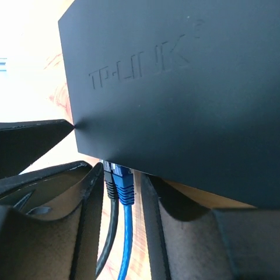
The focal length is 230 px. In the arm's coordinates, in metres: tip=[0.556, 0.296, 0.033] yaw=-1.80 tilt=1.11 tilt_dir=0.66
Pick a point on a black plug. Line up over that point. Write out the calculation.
Black plug: at (109, 184)
Going straight down, the gripper lands at: (122, 169)
Gap right in the picture ≈ -0.011 m
Gap up in the picture ≈ -0.014 m
Picture right, in the arm's axes = (cos(yaw), sin(yaw)) = (cos(-1.80), sin(-1.80)) = (-0.227, -0.974)
Picture up, in the arm's axes = (-sin(yaw), cos(yaw)) = (0.974, -0.227)
Move = gap right × picture right + gap up × picture up = -0.011 × (-0.227, -0.974) + (-0.014) × (0.974, -0.227) = (-0.011, 0.014) m
Target = tip + move = (0.556, 0.296) + (-0.011, 0.014) = (0.545, 0.310) m
Length of the move = √((-0.011)² + 0.014²) = 0.018 m
Lined up already (within 0.02 m)? 0.018 < 0.02, so yes
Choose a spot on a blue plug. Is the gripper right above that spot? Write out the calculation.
Blue plug: at (124, 187)
Going straight down, the gripper lands at: (122, 169)
Gap right in the picture ≈ 0.003 m
Gap up in the picture ≈ -0.010 m
Picture right, in the arm's axes = (cos(yaw), sin(yaw)) = (cos(-1.80), sin(-1.80)) = (-0.227, -0.974)
Picture up, in the arm's axes = (-sin(yaw), cos(yaw)) = (0.974, -0.227)
Move = gap right × picture right + gap up × picture up = 0.003 × (-0.227, -0.974) + (-0.010) × (0.974, -0.227) = (-0.010, -0.001) m
Target = tip + move = (0.556, 0.296) + (-0.010, -0.001) = (0.546, 0.295) m
Length of the move = √((-0.010)² + (-0.001)²) = 0.010 m
Lined up (within 0.02 m)? 0.010 < 0.02, so yes
